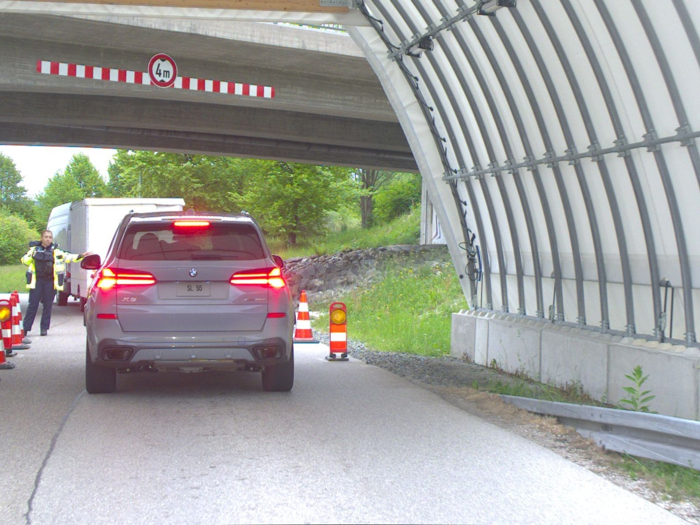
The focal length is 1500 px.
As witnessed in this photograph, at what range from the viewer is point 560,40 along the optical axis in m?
14.7

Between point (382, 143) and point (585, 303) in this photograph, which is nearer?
point (585, 303)

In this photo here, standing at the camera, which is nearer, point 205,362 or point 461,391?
point 205,362

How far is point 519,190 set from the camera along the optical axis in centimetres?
1790

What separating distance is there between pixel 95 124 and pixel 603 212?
25.0 metres

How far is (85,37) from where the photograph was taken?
31.1 metres

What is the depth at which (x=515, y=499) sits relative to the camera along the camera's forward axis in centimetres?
877

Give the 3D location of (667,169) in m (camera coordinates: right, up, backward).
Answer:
(2.83, 0.83, -13.38)

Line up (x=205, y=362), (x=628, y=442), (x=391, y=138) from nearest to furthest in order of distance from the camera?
(x=628, y=442), (x=205, y=362), (x=391, y=138)

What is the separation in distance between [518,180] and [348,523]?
34.2 ft

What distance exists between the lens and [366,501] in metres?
8.66

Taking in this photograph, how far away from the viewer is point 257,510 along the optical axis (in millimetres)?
8346

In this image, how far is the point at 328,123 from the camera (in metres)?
41.8

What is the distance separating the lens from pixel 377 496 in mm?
8803

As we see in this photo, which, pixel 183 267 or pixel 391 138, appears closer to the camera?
pixel 183 267

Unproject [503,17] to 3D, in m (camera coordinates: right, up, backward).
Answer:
(1.57, 2.49, -15.34)

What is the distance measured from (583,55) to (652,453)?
5258 mm

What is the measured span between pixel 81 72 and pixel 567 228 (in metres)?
17.3

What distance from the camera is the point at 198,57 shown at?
33.1m

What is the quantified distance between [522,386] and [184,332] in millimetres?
3598

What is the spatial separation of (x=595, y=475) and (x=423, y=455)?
4.47 ft

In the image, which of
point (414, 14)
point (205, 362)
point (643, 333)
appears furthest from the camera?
point (414, 14)

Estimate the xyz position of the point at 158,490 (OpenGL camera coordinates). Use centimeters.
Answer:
(-115, -135, -895)
